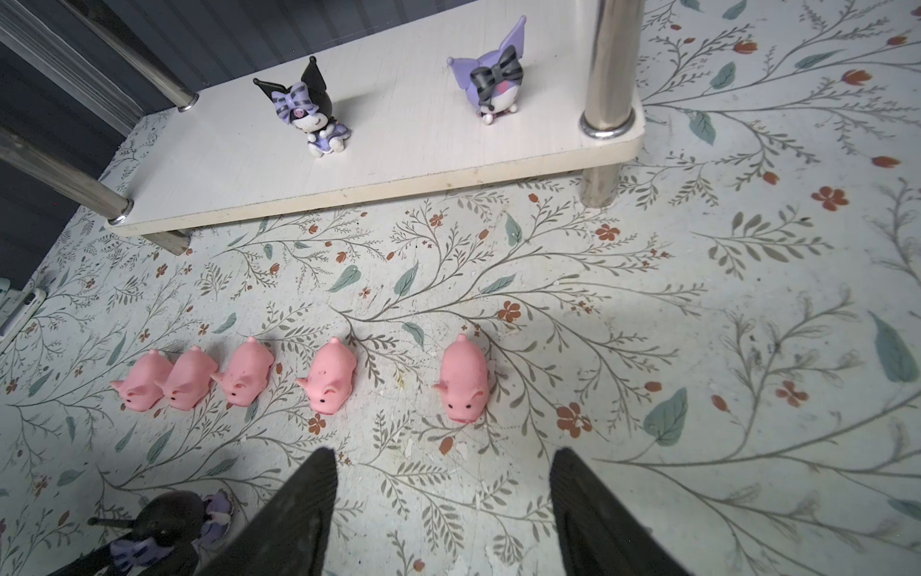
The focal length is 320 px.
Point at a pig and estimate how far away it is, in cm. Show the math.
Position in the image: (463, 379)
Edge pixels: (440, 371), (491, 388)
Size in the image = sqrt((491 - 440)^2 + (388 - 371)^2) = 54 px
Real size ≈ 3.3 cm
Distance from the camera = focal length * real size / size in the image = 320 * 3.3 / 54 = 19.6 cm
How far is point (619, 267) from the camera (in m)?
0.223
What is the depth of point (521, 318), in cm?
22.9
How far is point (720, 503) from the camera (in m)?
0.158
